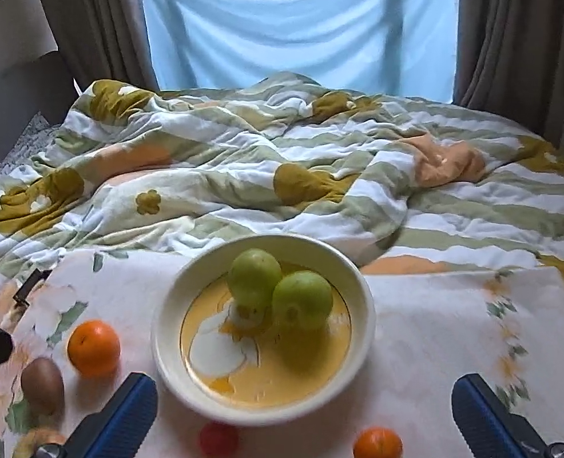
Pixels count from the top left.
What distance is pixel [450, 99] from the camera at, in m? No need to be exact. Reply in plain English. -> 1.31m from the camera.
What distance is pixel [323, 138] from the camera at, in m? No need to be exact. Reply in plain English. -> 0.96m from the camera.
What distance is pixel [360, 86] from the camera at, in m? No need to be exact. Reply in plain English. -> 1.37m from the camera.
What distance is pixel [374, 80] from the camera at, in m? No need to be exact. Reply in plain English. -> 1.35m from the camera.
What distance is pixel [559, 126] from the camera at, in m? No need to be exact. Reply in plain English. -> 0.96m from the camera.
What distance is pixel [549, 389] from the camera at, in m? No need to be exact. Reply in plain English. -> 0.23m from the camera.
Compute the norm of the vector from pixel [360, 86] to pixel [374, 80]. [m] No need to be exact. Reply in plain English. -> Just about 0.07m.
